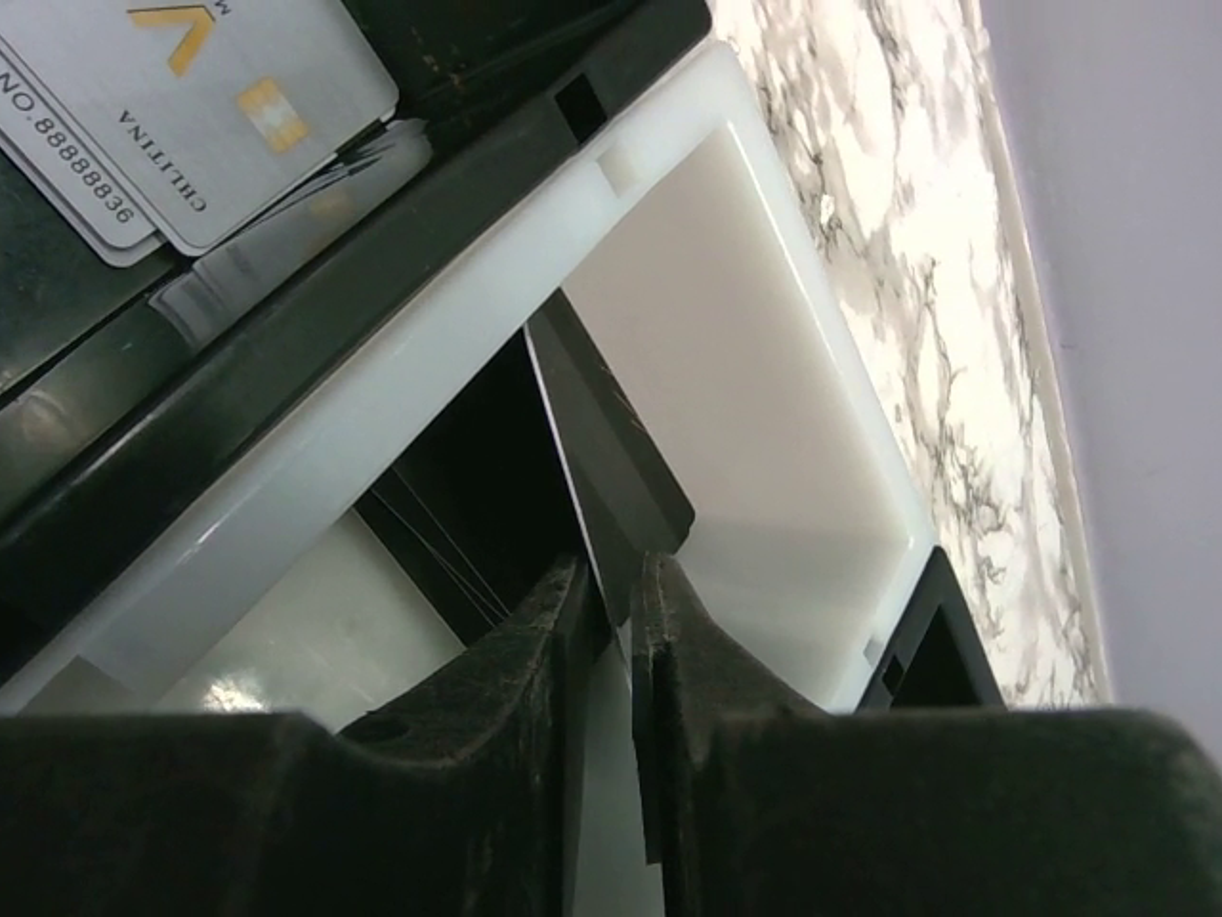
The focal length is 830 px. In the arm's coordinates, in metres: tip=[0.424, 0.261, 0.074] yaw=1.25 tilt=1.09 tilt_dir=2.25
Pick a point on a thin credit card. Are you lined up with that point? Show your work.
Thin credit card: at (216, 90)
Spot straight below the gripper: (486, 546)
Offset right in the image ≈ -0.051 m
Offset up in the image ≈ 0.083 m
Image right, in the arm's axes = (cos(yaw), sin(yaw)) = (cos(1.25), sin(1.25)) = (0.315, 0.949)
Image up, in the arm's axes = (-sin(yaw), cos(yaw)) = (-0.949, 0.315)
Move = offset right × image right + offset up × image up = -0.051 × (0.315, 0.949) + 0.083 × (-0.949, 0.315) = (-0.095, -0.022) m
Target = tip + move = (0.424, 0.261) + (-0.095, -0.022) = (0.329, 0.239) m
Length of the move = √((-0.095)² + (-0.022)²) = 0.098 m
Lined up (within 0.02 m)? 0.098 ≥ 0.02, so no
